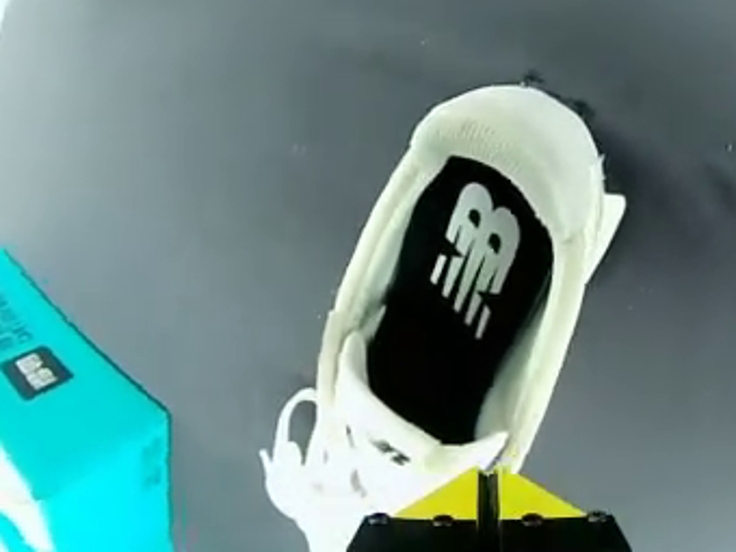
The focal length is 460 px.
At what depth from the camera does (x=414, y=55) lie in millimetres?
215

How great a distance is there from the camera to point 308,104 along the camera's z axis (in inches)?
9.52

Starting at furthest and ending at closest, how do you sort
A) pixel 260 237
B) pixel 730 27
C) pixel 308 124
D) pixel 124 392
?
pixel 124 392 > pixel 260 237 > pixel 308 124 > pixel 730 27

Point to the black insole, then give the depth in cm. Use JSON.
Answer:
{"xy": [462, 286], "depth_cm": 18.3}

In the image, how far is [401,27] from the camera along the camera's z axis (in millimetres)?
215

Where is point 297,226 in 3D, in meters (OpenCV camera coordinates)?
(-0.040, -0.028, 0.255)

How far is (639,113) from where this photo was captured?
0.176 metres

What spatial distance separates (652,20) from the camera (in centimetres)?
16.4

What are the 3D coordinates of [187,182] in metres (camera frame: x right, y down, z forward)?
(-0.123, -0.061, 0.285)

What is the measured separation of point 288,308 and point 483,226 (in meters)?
0.136

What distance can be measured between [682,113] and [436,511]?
20.1 cm

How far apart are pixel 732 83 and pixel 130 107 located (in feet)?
1.271

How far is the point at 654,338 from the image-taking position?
18.9 cm

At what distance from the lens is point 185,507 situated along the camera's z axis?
354mm

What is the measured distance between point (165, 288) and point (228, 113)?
0.418 ft

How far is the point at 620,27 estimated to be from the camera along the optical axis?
17.2 cm

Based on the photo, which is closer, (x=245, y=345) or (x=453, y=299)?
(x=453, y=299)

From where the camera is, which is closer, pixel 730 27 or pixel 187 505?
pixel 730 27
